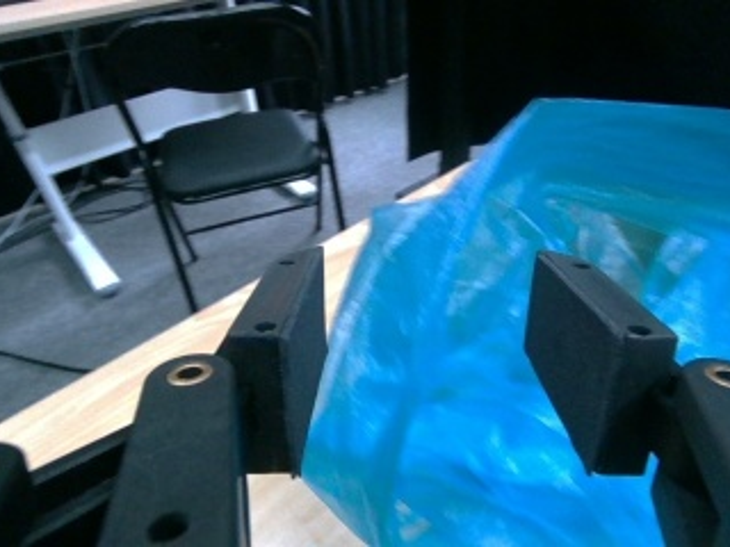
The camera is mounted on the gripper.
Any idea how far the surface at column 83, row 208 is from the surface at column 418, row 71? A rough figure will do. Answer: Around 135cm, point to point.
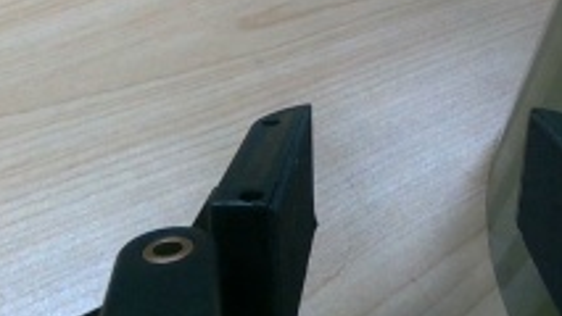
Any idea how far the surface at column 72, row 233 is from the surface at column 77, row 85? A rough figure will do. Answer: Around 5cm, point to point.
